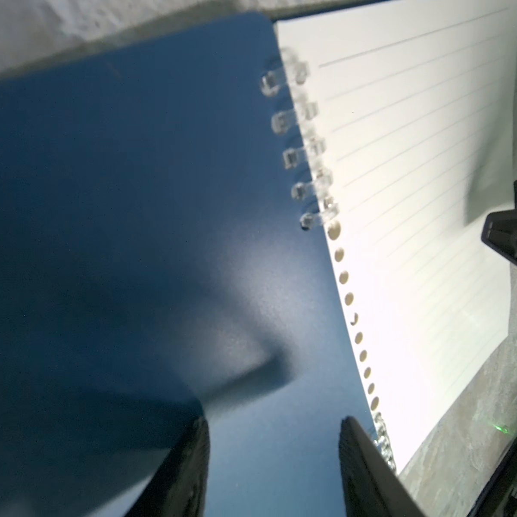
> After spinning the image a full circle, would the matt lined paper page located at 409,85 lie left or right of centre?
Right.
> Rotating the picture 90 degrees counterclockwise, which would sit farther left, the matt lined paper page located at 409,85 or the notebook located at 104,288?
The matt lined paper page.
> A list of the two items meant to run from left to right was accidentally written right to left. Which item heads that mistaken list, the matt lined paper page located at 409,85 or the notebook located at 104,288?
The matt lined paper page.
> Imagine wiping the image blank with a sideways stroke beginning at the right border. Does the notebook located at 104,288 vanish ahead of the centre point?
No.
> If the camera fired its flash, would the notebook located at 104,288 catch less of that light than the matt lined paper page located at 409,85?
No.
